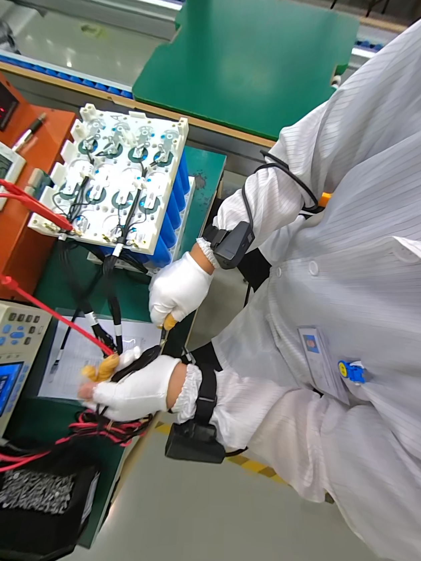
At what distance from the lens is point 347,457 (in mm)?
211

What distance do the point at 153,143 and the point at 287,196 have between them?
0.233m

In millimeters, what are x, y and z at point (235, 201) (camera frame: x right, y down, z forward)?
(40, -124, 322)

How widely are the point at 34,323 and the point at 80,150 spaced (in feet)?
0.958

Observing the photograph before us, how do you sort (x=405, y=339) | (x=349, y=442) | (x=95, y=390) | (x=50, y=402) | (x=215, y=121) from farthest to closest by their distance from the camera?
1. (x=215, y=121)
2. (x=50, y=402)
3. (x=95, y=390)
4. (x=349, y=442)
5. (x=405, y=339)

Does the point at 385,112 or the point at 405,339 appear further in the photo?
the point at 385,112

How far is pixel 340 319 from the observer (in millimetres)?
232

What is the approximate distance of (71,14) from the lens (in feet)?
2.454

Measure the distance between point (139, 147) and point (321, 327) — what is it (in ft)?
1.259

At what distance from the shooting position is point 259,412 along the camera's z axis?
0.253 m

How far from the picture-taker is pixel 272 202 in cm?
30.5

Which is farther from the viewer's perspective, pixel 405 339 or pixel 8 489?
pixel 8 489

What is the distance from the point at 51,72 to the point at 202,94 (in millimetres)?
467

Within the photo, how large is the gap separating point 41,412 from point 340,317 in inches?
20.48

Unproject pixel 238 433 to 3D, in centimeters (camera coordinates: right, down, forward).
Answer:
(3.3, 18.1, 24.2)

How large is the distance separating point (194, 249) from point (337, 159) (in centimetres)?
22.0

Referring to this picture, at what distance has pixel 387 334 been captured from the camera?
0.577ft

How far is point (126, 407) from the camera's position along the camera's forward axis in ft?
0.793

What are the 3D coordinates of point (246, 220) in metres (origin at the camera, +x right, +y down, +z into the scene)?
(0.054, -0.092, 0.313)

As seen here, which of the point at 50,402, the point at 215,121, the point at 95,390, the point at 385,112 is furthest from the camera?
the point at 215,121

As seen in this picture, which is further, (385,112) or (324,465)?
(324,465)

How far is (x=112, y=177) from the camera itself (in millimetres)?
320

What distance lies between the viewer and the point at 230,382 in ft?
0.950
